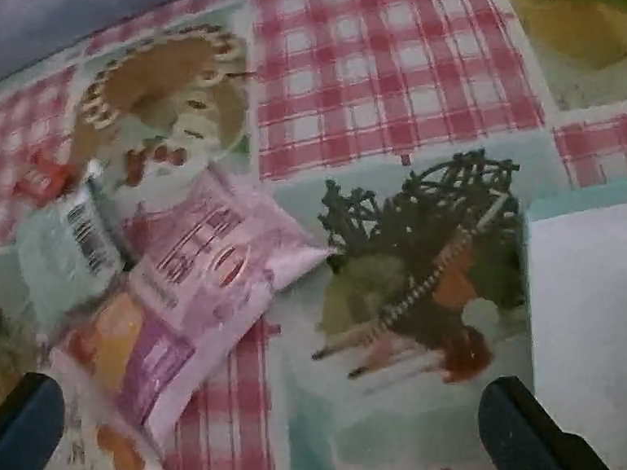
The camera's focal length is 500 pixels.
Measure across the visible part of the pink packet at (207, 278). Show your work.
Actual span ≈ 9.3 cm
Opposite edges: (109, 393), (274, 202)
Span in pixels = √((274 - 109)² + (393 - 202)²) = 252 px
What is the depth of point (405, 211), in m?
0.184
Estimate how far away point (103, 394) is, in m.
0.168
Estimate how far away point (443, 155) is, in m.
0.185
